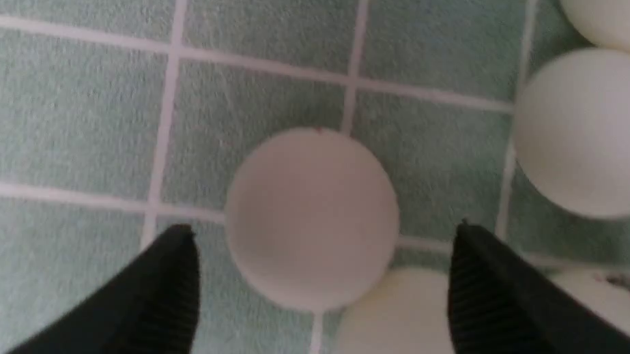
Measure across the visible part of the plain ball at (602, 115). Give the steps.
Physical size ≈ 4.1 cm
Edge pixels: (602, 49), (602, 217)
Size in pixels = 217 − 49 = 168 px
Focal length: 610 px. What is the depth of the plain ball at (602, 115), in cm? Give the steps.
Depth = focal length × physical size ÷ size in pixels = 610 × 4.1 ÷ 168 = 14.9 cm
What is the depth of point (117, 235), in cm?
15.2
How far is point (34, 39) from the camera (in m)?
0.149
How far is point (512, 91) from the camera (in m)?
0.170
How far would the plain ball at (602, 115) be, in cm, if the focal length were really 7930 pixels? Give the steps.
Depth = focal length × physical size ÷ size in pixels = 7930 × 4.1 ÷ 168 = 193.5 cm
